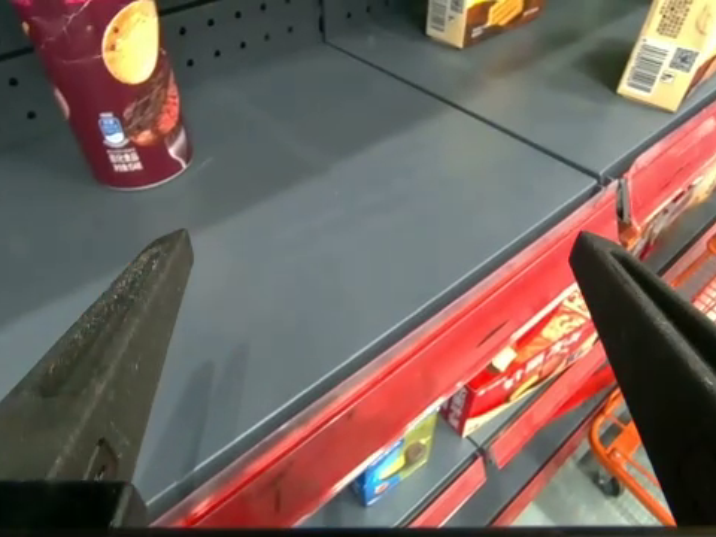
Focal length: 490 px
I'd like the distance from the camera to the can near (x=108, y=90). Answer in centimetres. 26.7cm
depth from camera for point (x=270, y=202)
Answer in centimetres. 31.4cm
Need the farther of point (x=412, y=55) and point (x=70, y=273) from the camera. point (x=412, y=55)
Camera-to-point (x=206, y=394) range (centimetres)? 22.4cm
Identify whichever of point (x=12, y=203) and point (x=0, y=316) lies farther from the camera. point (x=12, y=203)
Can you tell if point (x=376, y=352) is more than 14cm away from the camera? Reply YES or NO. YES
What is the true 3D distance from the can near (x=108, y=90) to point (x=206, y=394) (centimetres)? 17.8cm
what is distance between point (x=0, y=316) and point (x=270, y=202)
Answer in centimetres. 16.3cm
